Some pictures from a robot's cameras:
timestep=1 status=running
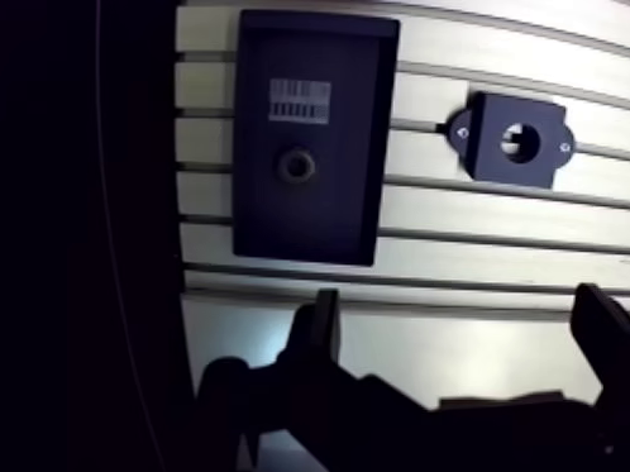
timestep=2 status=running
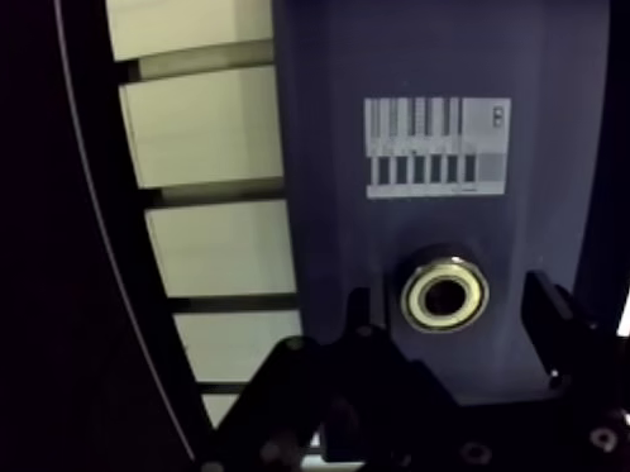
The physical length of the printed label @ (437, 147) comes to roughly 5.0 centimeters.
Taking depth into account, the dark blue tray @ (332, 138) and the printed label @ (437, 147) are 3.6 centimeters apart.
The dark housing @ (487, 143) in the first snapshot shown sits 39.0 centimeters from the camera.
